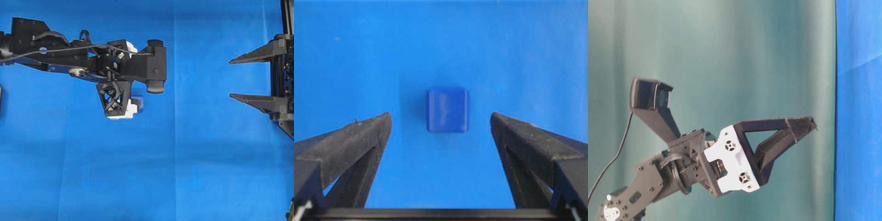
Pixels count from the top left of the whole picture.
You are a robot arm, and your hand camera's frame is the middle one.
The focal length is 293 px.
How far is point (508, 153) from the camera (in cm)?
14.0
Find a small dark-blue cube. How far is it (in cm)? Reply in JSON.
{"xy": [447, 109], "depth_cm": 26.2}
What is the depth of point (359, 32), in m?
0.295
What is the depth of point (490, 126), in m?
0.304
